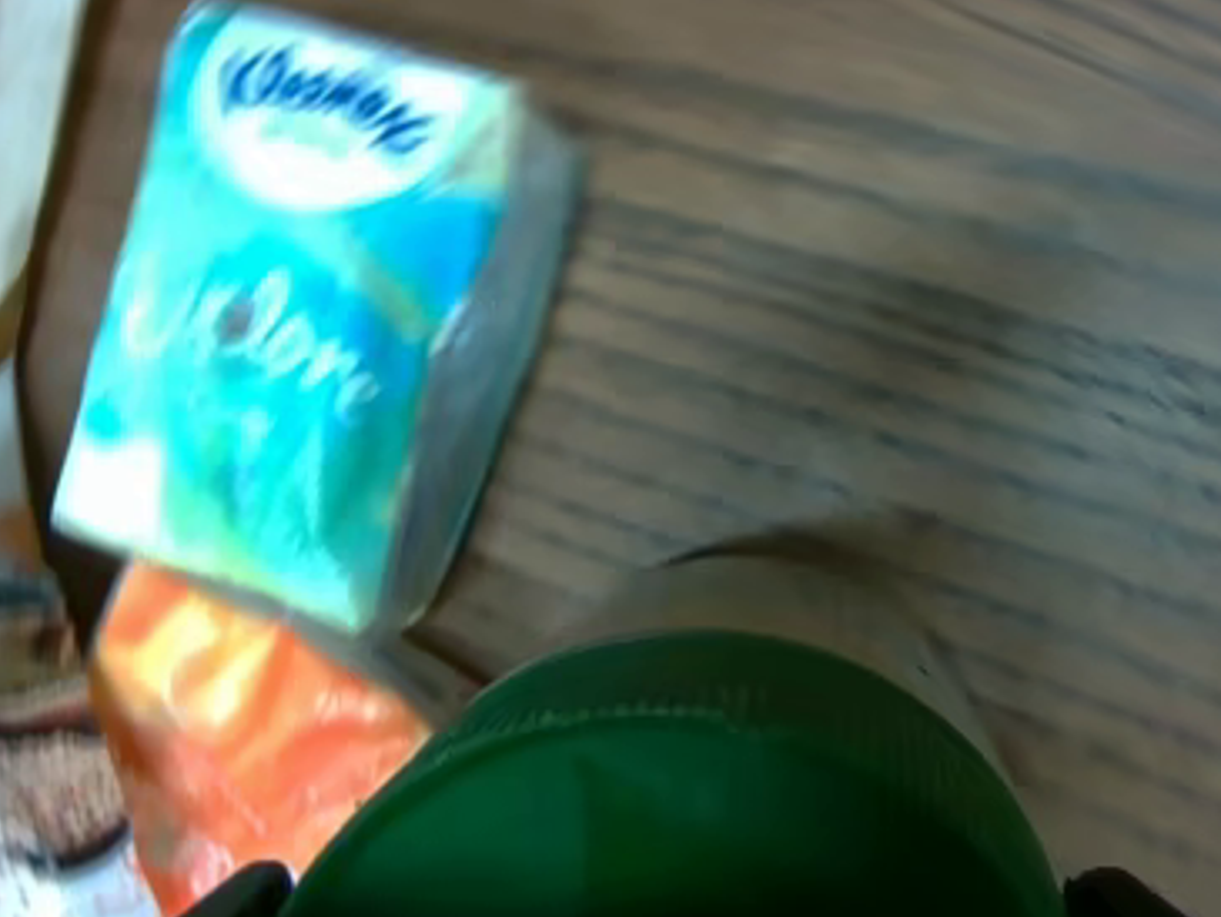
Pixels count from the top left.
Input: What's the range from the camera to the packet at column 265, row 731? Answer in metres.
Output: 0.146
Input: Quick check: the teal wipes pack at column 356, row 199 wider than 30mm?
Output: yes
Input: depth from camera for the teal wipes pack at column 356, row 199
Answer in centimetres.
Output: 13.4
